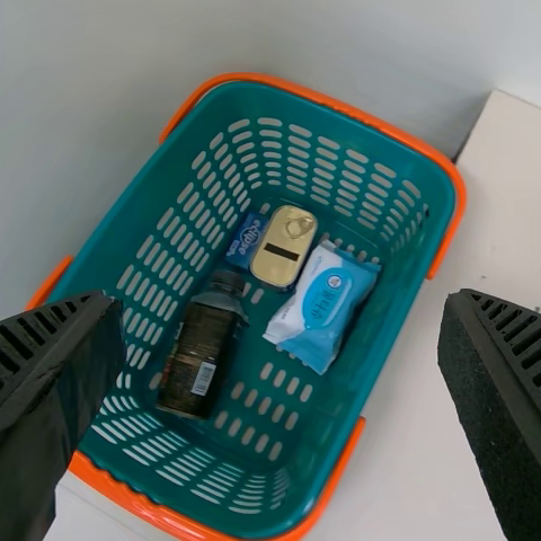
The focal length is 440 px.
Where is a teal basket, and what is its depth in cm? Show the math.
Location: (388, 321)
Endpoints: (131, 509), (325, 96)
Apparent size = sqrt((325 - 131)**2 + (509 - 96)**2) = 456 px
Physical size ~ 39.4 cm
Distance = focal length * physical size / apparent size = 440 * 39.4 / 456 = 38.0 cm
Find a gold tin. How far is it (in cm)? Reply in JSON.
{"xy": [285, 247], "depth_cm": 53.1}
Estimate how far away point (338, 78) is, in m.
0.601
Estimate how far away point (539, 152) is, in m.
0.477
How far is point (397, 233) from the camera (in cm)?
52.5
